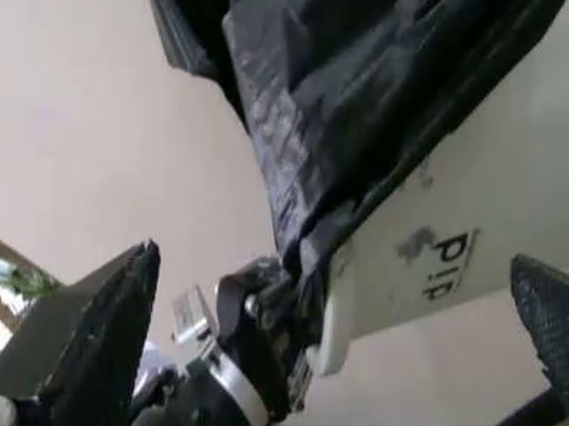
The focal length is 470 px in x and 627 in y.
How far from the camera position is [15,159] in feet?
2.289

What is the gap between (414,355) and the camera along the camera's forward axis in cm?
70.1

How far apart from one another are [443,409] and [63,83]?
668 millimetres

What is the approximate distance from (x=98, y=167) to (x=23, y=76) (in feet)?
0.416

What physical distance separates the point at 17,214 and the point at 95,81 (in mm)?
284

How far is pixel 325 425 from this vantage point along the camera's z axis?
2.755 ft

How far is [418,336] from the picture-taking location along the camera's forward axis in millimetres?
681

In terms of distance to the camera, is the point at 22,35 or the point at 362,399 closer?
the point at 22,35

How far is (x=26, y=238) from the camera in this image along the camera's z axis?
30.76 inches

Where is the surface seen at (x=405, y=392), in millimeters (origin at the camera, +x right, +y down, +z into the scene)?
(195, 219, 747)

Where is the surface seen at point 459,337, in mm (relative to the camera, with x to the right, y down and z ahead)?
(248, 135, 665)

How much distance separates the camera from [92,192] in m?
0.694

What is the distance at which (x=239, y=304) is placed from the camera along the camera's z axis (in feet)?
0.900

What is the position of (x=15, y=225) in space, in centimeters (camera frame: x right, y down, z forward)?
(-45.4, 1.7, 77.2)

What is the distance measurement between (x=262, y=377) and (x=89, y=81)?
1.460 ft

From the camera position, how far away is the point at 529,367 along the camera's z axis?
26.00 inches

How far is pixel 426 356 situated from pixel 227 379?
0.497 metres

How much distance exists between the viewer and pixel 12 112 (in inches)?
25.81

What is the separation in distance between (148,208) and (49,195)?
0.171 metres
